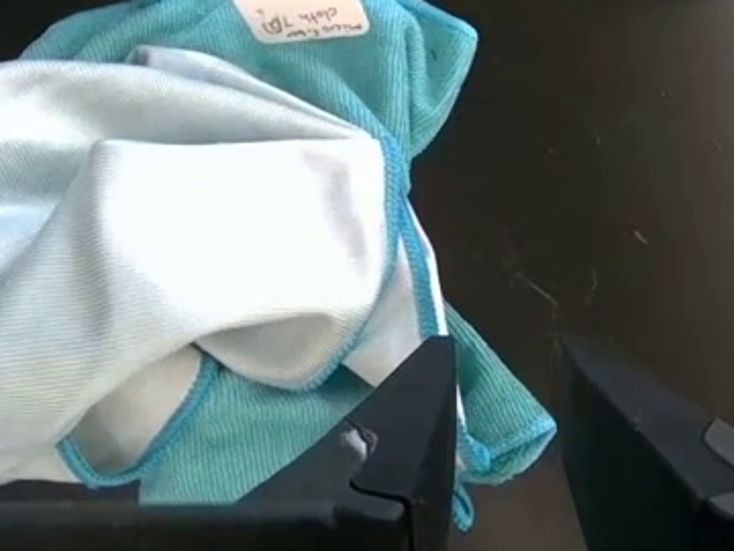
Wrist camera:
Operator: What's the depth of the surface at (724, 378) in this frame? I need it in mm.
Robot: 273
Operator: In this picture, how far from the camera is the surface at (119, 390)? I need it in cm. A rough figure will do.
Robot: 22
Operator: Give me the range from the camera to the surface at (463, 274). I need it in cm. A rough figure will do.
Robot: 28
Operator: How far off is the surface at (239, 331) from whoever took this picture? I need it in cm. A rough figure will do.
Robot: 22
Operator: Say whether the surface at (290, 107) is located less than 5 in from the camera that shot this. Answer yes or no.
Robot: no
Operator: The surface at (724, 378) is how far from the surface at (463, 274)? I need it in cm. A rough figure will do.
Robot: 12
